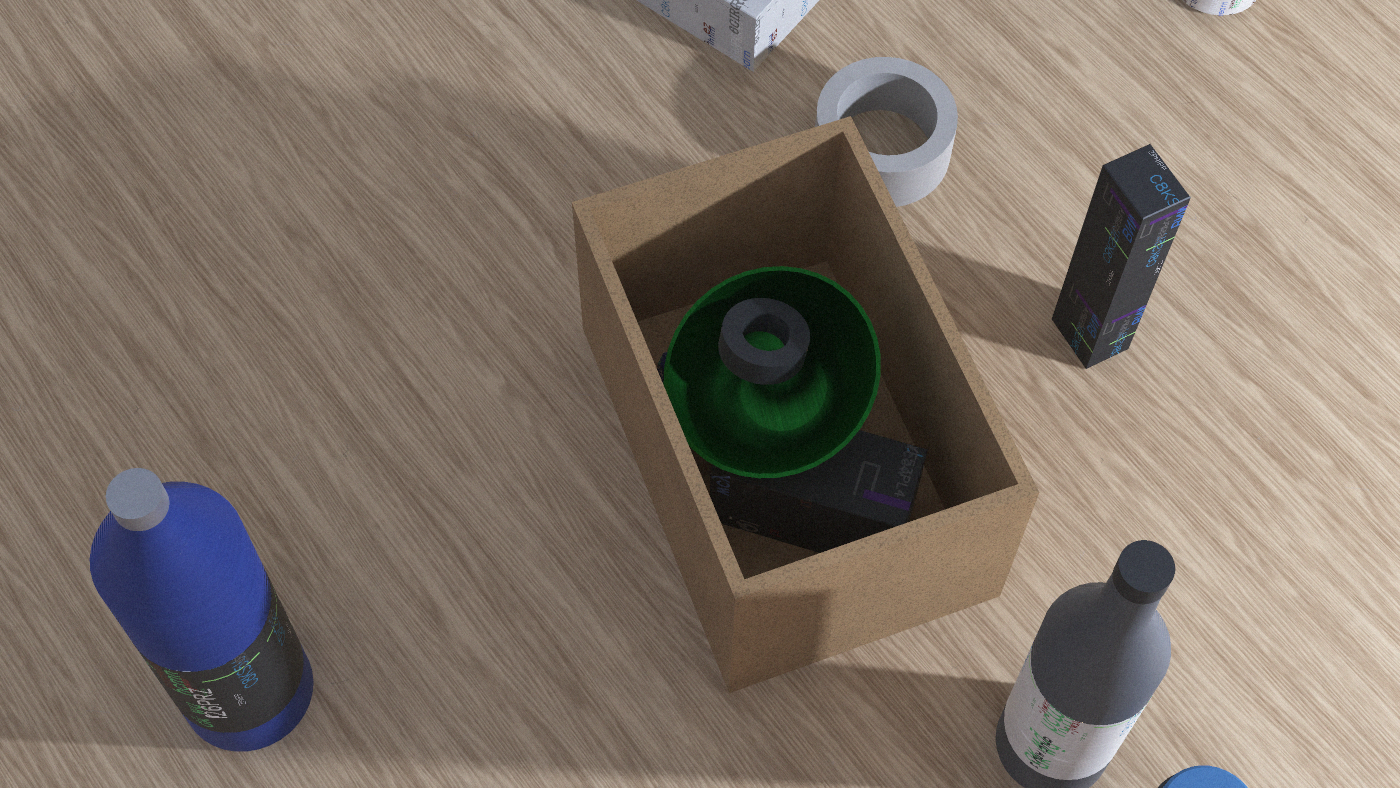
the box at (1119, 254) depth (feet): 4
camera proximity the bowl at (789, 408) vs the bottle at (1088, 674): bottle
distance camera to the spot at pixel (806, 199) (feet): 5
the spot at pixel (552, 186) range from camera (feet): 5
